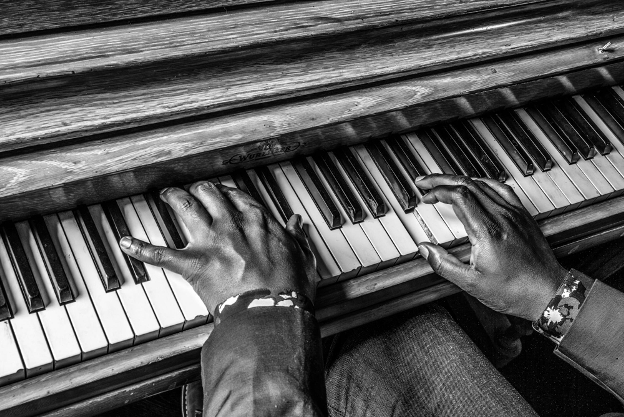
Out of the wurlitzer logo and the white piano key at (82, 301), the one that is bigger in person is the white piano key.
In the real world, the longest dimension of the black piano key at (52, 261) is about 8.7 cm.
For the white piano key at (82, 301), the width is 2.4 cm.
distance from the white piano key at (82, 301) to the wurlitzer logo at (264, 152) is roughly 24.1 cm
